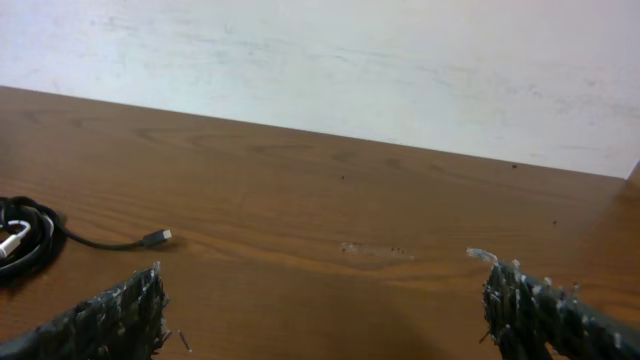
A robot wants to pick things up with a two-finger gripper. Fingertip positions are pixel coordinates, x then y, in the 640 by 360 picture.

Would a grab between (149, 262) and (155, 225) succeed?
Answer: Yes

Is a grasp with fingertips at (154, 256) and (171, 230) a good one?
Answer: Yes

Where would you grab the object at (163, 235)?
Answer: [[148, 262], [170, 225]]

